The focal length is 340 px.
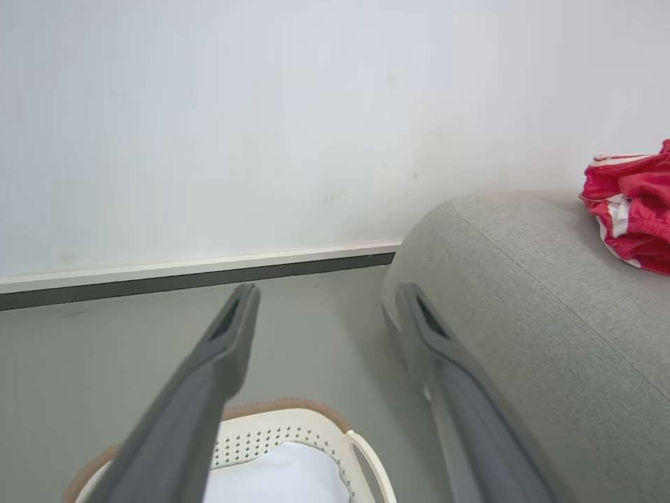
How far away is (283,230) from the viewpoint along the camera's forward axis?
0.731 metres

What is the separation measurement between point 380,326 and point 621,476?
1.555 feet

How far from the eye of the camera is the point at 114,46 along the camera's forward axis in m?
0.432

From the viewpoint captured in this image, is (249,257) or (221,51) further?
(249,257)

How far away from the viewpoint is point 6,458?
0.399 meters

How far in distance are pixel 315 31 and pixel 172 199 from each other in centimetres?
35.8

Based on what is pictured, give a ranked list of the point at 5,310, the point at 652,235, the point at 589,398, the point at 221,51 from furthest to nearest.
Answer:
1. the point at 5,310
2. the point at 221,51
3. the point at 652,235
4. the point at 589,398

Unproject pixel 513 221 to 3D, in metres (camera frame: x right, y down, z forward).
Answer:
(0.250, -0.041, 0.489)

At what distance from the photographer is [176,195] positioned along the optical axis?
0.587 m

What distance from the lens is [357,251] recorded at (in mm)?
858

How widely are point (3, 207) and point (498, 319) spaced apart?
2.378 feet

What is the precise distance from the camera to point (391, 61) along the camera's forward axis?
0.605 metres

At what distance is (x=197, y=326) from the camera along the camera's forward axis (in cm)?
64.2

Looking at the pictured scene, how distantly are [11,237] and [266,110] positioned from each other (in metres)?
0.460

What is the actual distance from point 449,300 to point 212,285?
495 millimetres

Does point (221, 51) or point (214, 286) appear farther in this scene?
point (214, 286)

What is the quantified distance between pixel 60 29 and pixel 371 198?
588 mm

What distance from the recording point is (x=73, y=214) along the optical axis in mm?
531

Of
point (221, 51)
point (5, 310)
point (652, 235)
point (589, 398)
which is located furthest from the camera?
point (5, 310)

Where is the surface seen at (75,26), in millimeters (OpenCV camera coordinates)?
(-321, -280, 403)

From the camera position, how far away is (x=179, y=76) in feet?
1.590

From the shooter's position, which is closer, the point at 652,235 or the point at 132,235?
the point at 652,235

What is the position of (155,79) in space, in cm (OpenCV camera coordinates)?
(-25.3, -24.4, 47.4)
